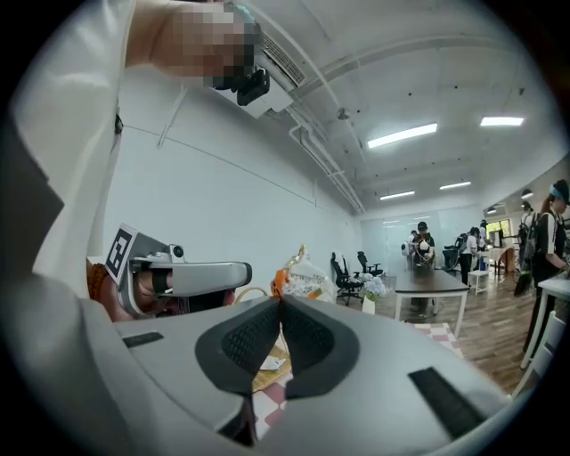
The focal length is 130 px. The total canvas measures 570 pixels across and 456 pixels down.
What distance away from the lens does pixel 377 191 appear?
4.278 meters

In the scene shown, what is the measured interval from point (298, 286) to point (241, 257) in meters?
1.254

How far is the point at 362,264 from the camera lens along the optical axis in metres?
3.546

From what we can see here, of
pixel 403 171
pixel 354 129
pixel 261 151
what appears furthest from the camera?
pixel 403 171

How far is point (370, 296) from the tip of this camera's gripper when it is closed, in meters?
0.734

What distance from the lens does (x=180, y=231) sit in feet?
2.928

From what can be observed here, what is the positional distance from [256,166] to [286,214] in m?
0.752

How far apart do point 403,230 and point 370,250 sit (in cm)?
140.4

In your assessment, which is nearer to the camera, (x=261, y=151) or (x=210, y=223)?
(x=210, y=223)

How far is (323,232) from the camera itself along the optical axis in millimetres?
2687

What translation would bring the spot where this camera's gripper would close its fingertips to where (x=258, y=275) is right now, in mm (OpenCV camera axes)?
(-246, 471, 1287)

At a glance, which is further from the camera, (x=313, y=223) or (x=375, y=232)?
(x=375, y=232)

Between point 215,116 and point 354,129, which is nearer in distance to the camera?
point 215,116

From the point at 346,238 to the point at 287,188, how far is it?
9.106 feet

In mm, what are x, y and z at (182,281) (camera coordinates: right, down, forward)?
(-93, 51, 103)

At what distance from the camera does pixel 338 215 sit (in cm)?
355.8

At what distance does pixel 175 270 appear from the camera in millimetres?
103

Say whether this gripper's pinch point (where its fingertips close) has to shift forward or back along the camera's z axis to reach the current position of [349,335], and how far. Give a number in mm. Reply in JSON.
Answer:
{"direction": "back", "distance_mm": 53}

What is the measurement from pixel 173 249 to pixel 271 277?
57.82 inches

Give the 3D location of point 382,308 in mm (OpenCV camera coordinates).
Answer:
(1858, 1506, 1914)

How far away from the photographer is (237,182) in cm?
133.1

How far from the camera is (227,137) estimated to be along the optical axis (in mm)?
1268

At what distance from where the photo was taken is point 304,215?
2211mm

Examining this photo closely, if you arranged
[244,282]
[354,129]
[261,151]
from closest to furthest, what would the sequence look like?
[244,282] < [261,151] < [354,129]

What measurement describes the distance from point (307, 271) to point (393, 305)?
3.083 meters

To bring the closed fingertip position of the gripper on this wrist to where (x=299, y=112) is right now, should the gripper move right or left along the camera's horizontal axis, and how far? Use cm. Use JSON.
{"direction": "right", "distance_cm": 23.1}

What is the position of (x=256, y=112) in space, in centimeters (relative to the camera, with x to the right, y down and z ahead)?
(-29.5, -134.6, 127.7)
